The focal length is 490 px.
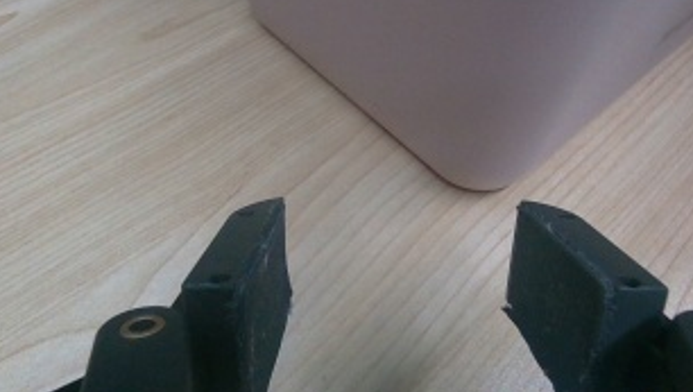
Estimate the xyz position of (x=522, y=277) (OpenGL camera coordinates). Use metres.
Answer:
(0.036, -0.017, -0.099)

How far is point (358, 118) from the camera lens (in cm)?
19.1

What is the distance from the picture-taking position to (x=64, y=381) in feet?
0.46

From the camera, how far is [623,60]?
0.14 metres

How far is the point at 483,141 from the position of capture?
14.6 centimetres

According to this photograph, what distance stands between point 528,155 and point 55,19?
210 mm

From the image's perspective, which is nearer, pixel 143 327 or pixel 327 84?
pixel 143 327

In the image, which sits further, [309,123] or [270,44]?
[270,44]

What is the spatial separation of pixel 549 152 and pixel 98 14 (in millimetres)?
201

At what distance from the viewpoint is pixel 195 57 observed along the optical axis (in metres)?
0.21

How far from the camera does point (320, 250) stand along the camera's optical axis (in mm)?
161

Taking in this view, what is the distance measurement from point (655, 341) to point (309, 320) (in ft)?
0.32

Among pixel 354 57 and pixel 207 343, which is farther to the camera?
pixel 354 57

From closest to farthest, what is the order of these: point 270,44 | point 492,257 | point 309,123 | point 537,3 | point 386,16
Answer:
1. point 537,3
2. point 386,16
3. point 492,257
4. point 309,123
5. point 270,44

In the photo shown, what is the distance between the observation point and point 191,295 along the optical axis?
7.3 centimetres

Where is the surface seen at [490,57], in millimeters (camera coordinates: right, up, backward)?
(31, 29, -106)

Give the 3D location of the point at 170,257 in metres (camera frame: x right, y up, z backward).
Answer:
(-0.057, -0.020, -0.160)

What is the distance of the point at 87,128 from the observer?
0.19 meters

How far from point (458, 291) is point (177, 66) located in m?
0.14

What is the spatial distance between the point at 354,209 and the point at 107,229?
0.273ft

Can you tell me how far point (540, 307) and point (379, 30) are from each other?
0.297 ft

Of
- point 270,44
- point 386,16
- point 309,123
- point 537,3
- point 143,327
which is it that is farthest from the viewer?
point 270,44

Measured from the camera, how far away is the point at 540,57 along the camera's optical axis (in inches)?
4.61
